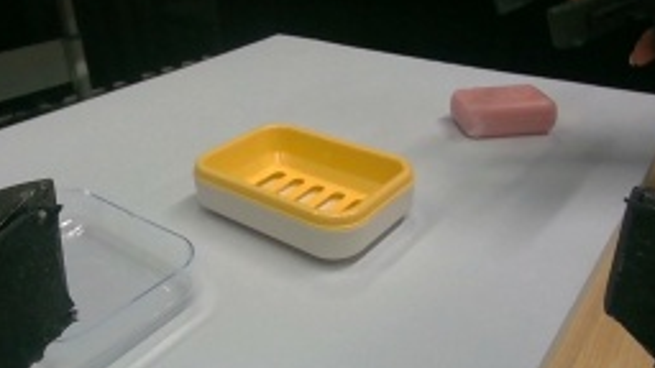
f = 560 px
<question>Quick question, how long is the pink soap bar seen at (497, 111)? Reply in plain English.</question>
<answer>Measured end to end, the pink soap bar seen at (497, 111) is approximately 8.2 cm.</answer>
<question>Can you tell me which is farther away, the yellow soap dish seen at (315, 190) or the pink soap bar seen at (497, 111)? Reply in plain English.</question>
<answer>Seen from the camera, of the yellow soap dish seen at (315, 190) and the pink soap bar seen at (497, 111) the further one is the pink soap bar.</answer>
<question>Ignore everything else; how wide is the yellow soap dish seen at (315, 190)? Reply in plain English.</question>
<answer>To fit around the yellow soap dish seen at (315, 190), the fingers should spread 13.8 cm.</answer>
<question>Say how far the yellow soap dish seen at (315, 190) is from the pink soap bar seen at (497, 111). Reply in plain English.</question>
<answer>The distance from the yellow soap dish seen at (315, 190) to the pink soap bar seen at (497, 111) is 18.3 cm.</answer>
